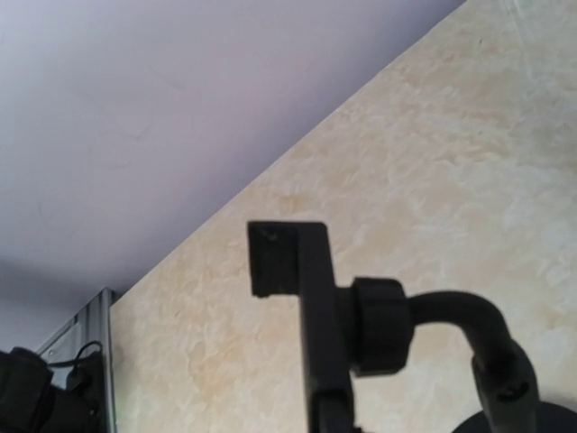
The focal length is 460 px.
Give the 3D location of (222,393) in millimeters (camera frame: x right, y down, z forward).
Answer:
(-58, 165, 411)

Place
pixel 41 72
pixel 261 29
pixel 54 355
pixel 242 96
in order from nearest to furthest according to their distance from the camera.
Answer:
1. pixel 41 72
2. pixel 261 29
3. pixel 242 96
4. pixel 54 355

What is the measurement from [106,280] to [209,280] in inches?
8.96

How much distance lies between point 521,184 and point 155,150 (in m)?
0.429

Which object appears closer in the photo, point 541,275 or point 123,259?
point 541,275

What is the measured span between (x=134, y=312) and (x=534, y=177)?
1.604 feet

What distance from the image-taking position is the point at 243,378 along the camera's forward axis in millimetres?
407

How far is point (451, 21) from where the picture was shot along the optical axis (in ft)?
1.761

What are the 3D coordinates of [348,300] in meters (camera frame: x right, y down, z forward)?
(0.017, 0.022, 0.118)

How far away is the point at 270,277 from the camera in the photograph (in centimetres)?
14.0

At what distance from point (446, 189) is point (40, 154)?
471 mm

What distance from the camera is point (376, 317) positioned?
11.1cm

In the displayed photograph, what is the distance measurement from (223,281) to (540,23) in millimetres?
451

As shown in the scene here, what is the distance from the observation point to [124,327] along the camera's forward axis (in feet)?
1.880

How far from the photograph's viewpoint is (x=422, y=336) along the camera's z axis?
1.080 feet

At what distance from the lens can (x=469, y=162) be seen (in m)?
0.395

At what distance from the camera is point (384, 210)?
42.5 cm

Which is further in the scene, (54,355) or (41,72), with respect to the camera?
(54,355)

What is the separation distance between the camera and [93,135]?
53.9 cm

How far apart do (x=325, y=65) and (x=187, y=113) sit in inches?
7.46

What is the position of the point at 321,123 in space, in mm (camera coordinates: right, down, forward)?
(47, -118, 574)

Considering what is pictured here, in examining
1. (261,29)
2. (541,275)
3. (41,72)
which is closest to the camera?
(541,275)

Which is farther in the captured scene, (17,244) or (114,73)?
(17,244)
